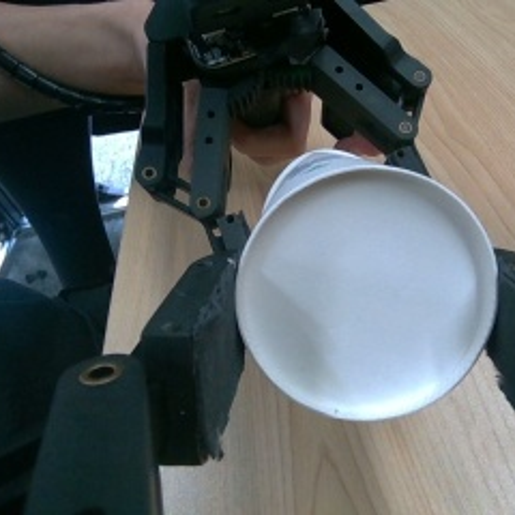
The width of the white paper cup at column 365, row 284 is 5.0 centimeters.
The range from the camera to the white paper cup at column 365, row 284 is 9.2 centimeters.
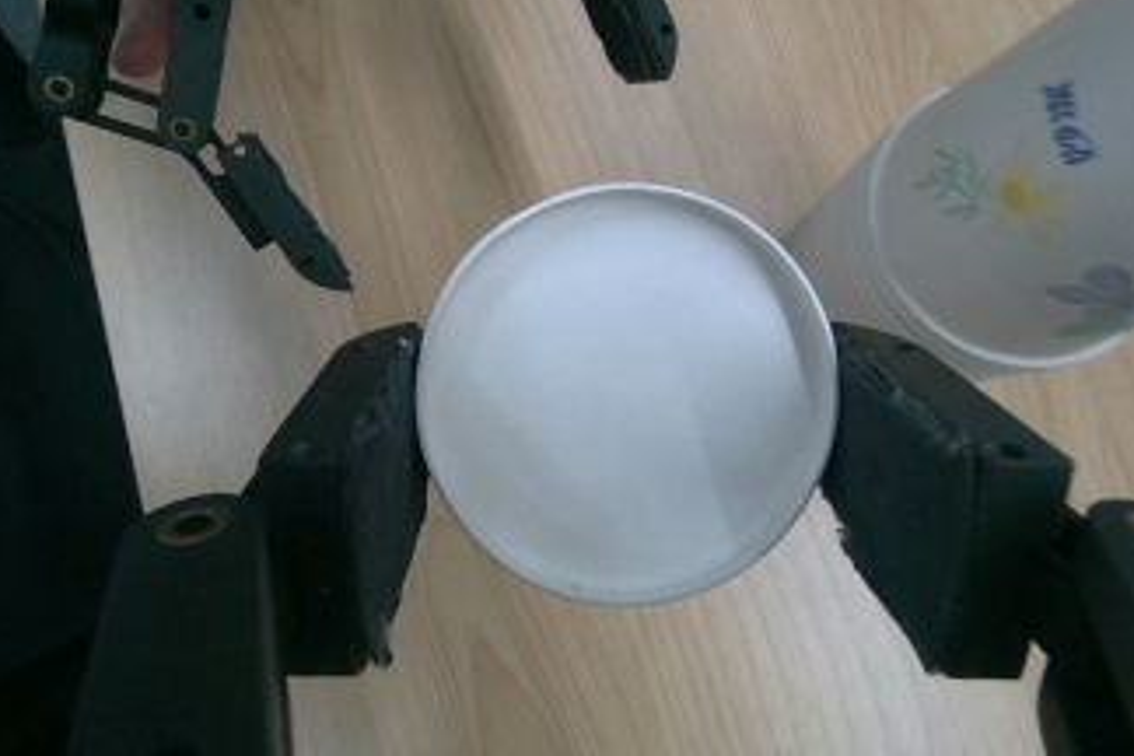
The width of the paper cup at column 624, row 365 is 5.0 centimeters.
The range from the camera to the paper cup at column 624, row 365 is 9.3 centimeters.
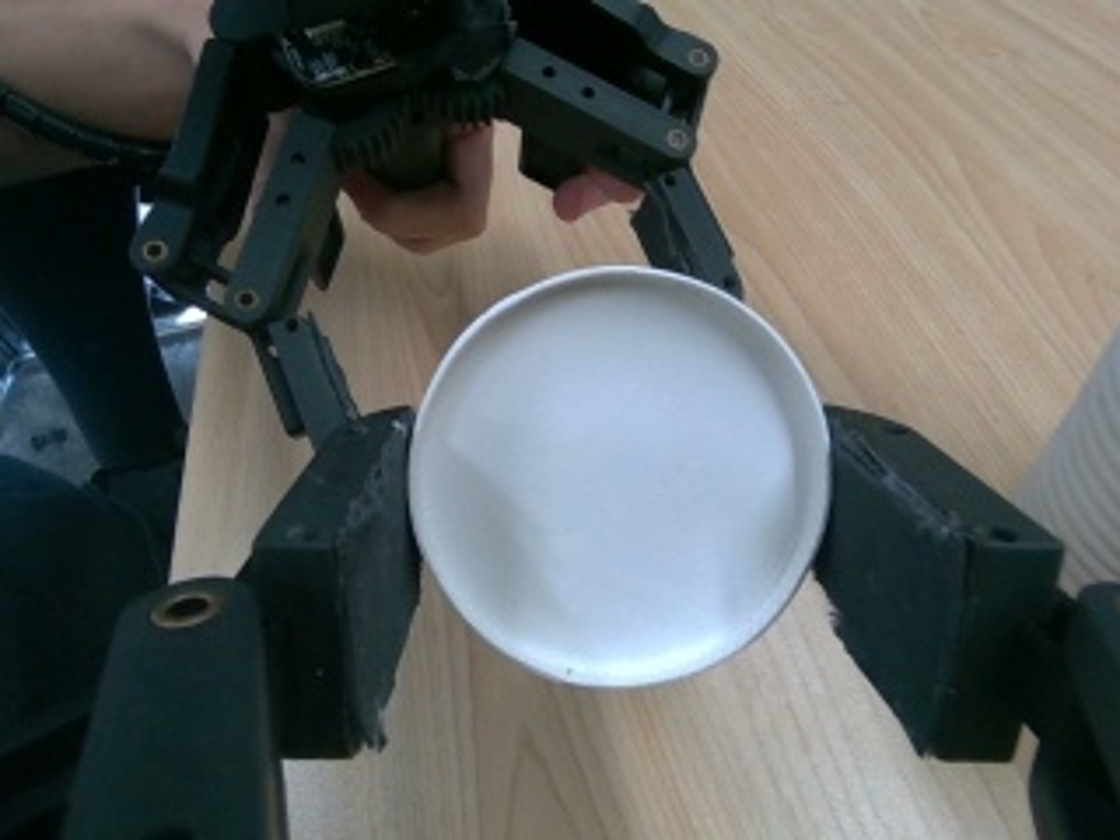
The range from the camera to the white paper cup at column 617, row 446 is 9.2 centimeters.
